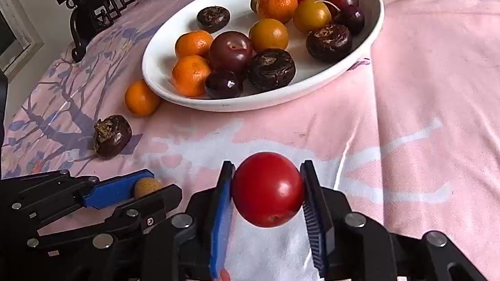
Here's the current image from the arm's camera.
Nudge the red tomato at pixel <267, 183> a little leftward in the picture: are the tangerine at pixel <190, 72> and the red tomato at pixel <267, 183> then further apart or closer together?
closer together
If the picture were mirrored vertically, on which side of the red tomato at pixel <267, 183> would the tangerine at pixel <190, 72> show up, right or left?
left
